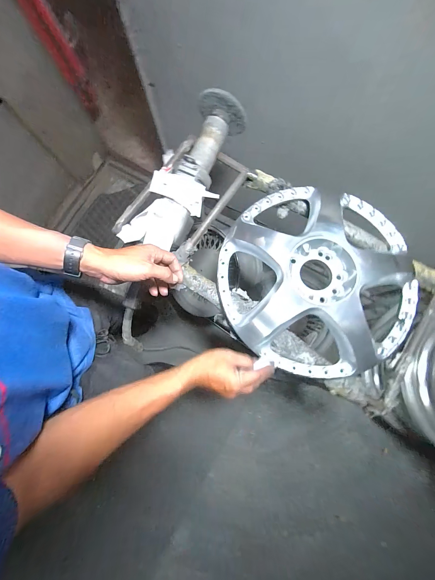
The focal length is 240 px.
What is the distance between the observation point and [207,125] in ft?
1.811

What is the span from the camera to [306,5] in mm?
454

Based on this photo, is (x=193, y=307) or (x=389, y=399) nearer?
(x=389, y=399)

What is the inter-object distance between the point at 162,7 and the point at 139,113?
91.2 centimetres

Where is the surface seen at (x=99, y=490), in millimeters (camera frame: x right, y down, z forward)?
(-578, 984, 1164)

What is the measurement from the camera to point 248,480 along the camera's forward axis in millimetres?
1031

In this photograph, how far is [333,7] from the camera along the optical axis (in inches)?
17.52

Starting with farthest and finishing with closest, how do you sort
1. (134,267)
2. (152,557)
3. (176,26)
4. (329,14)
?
1. (152,557)
2. (176,26)
3. (329,14)
4. (134,267)

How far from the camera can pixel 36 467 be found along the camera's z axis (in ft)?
0.877

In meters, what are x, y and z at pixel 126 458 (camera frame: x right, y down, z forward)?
(-0.460, 0.853, 1.198)

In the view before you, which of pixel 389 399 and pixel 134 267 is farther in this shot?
pixel 389 399

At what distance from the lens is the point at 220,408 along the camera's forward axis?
1.195 m

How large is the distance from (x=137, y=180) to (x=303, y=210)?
109.5 cm

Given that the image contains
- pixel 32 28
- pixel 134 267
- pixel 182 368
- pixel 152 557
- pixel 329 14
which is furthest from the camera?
pixel 152 557

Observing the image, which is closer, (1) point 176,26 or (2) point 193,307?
(1) point 176,26

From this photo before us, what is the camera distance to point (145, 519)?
107.7 cm

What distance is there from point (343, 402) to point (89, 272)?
1197mm

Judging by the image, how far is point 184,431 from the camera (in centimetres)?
120.6

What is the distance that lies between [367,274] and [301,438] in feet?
2.972

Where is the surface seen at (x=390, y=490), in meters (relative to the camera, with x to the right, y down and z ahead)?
(0.750, 0.873, 1.028)

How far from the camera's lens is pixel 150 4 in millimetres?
549

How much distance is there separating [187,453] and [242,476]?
0.952 ft

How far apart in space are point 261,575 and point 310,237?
4.528 ft
